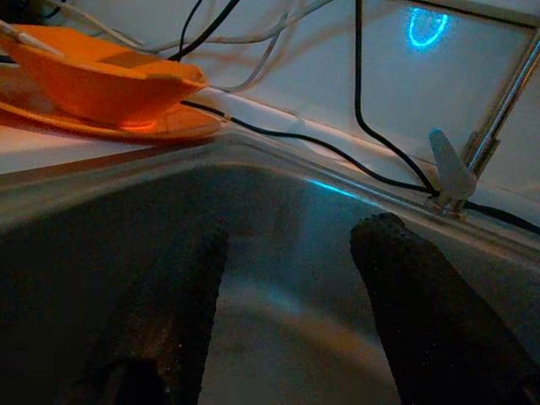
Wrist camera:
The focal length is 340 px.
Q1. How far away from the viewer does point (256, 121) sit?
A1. It's 0.456 meters away.

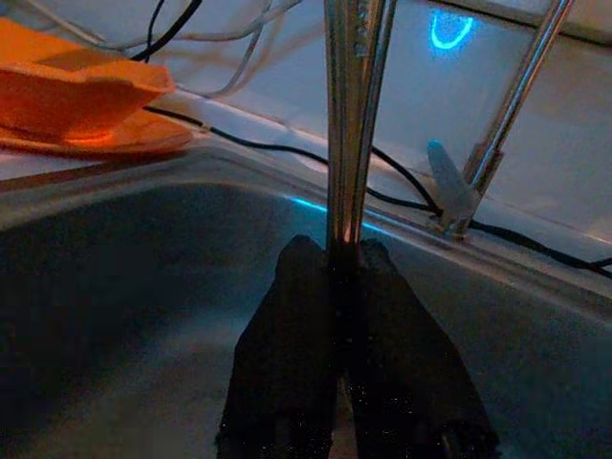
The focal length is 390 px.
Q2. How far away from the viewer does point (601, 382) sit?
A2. It's 0.299 meters away.

